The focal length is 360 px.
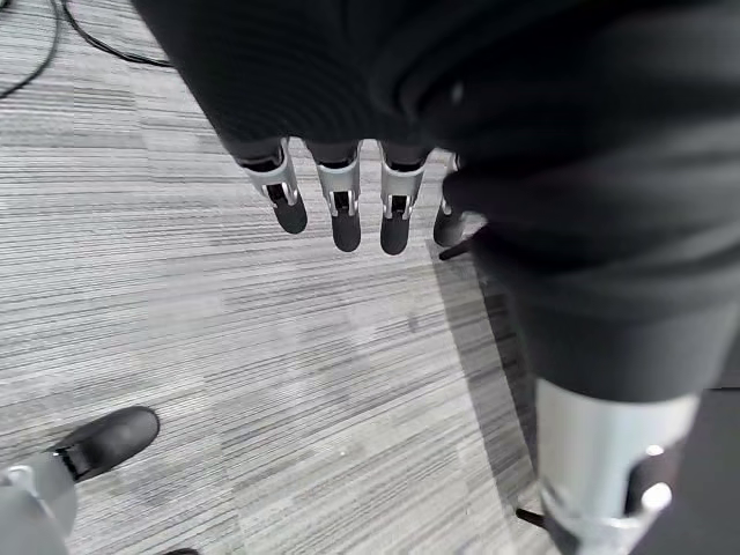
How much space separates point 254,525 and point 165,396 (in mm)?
248

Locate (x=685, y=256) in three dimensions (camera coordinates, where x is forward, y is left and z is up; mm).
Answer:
(60, -51, 7)

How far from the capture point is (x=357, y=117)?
0.277 feet

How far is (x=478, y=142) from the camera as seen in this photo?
0.216 feet

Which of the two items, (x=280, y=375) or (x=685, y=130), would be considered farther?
(x=280, y=375)

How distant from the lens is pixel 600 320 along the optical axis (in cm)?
7.5

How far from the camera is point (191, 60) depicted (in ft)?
0.243

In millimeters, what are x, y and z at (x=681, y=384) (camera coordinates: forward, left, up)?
(78, -65, -18)

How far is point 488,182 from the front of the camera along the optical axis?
70 mm

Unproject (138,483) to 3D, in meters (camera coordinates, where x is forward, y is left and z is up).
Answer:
(0.511, 0.338, -0.260)

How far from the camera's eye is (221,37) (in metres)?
0.067

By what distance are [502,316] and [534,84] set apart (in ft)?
3.116

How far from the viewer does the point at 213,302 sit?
59.2 centimetres

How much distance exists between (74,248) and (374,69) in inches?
24.66

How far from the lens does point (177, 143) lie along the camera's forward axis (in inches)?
23.81

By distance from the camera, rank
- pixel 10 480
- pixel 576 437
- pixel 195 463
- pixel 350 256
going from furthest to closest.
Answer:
pixel 350 256, pixel 195 463, pixel 10 480, pixel 576 437

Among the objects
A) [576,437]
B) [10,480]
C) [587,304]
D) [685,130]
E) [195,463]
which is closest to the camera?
[685,130]

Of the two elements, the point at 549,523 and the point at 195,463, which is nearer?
the point at 549,523

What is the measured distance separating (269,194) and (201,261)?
1.667ft

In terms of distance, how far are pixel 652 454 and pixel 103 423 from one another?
1.997 feet

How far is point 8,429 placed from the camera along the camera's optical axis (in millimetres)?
455

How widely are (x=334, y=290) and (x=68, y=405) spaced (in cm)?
42.7

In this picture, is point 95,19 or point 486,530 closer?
point 95,19
